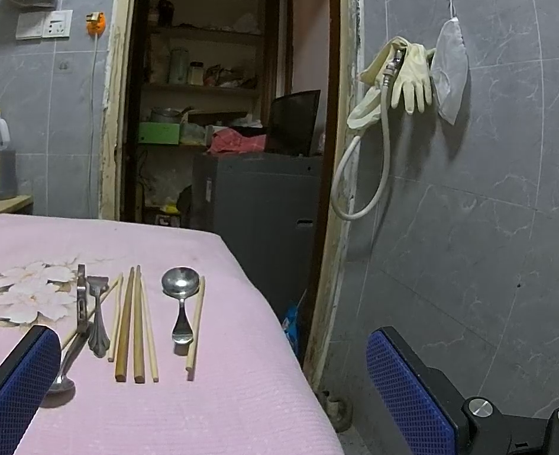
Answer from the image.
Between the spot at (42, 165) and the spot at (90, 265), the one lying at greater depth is the spot at (42, 165).
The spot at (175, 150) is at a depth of 84 inches.
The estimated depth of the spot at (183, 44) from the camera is 81 inches.
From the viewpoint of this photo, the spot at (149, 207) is 83 inches away.
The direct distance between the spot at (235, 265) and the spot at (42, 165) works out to 28 inches.
